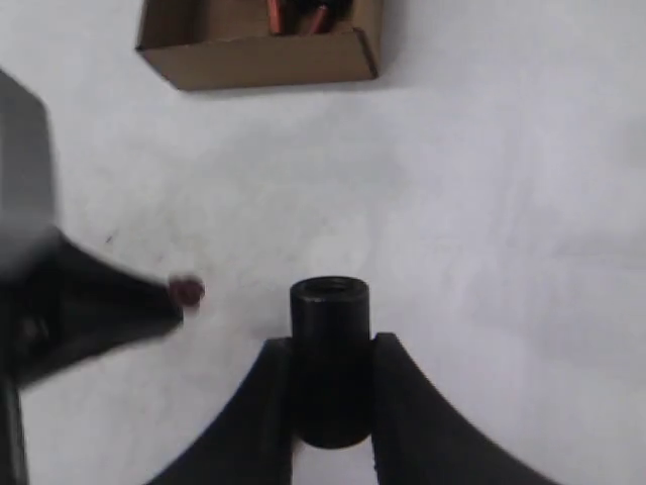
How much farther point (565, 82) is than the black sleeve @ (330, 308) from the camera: 17.5 cm.
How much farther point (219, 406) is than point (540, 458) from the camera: 5.6 cm.
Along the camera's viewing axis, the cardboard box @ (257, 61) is 31.7 cm out.
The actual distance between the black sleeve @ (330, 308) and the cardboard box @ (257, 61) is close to 25.2 cm.
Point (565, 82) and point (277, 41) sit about 16.7 cm from each other.
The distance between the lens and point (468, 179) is 27.6 cm.
